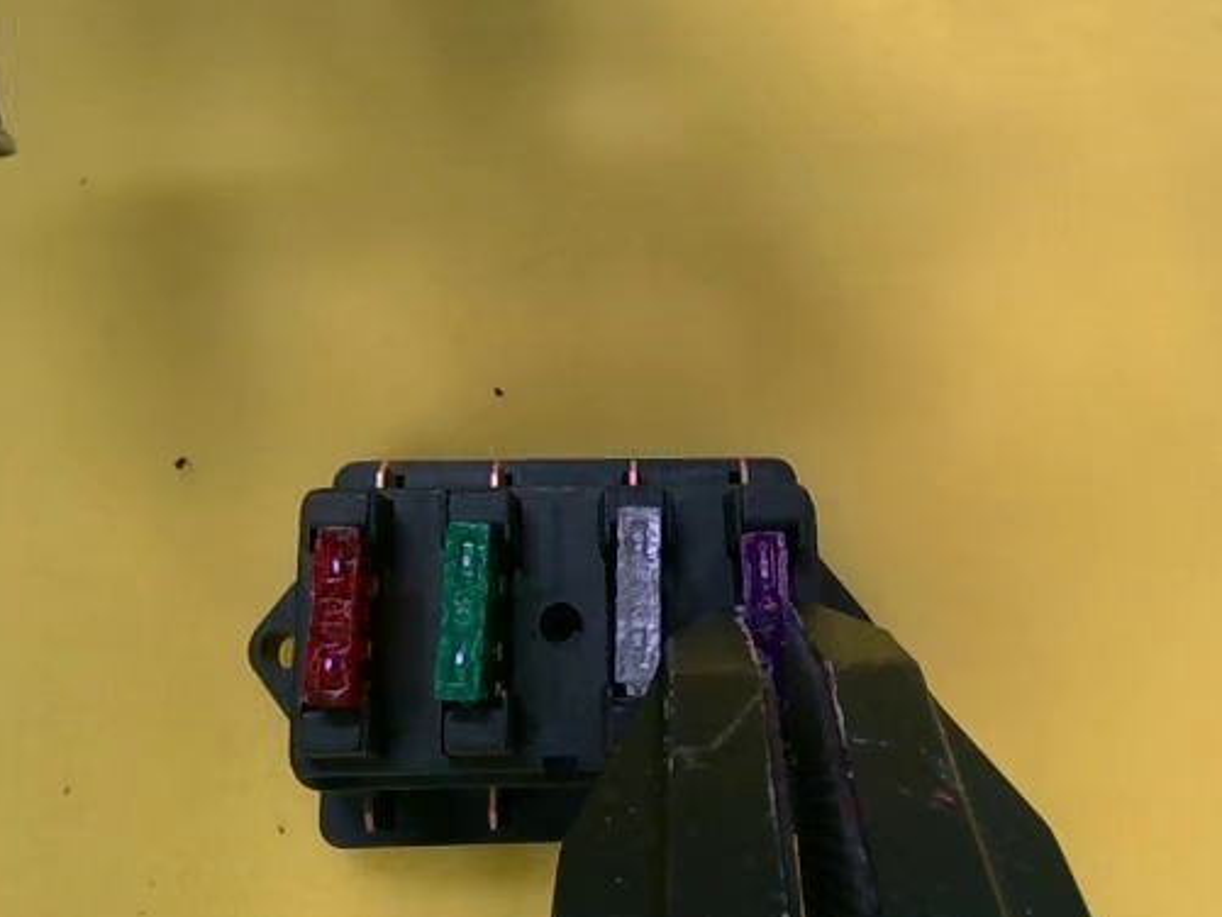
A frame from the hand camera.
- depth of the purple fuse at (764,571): 4.5 inches
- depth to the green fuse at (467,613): 4.6 inches
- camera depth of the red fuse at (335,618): 4.6 inches
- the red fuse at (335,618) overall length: 0.9 inches
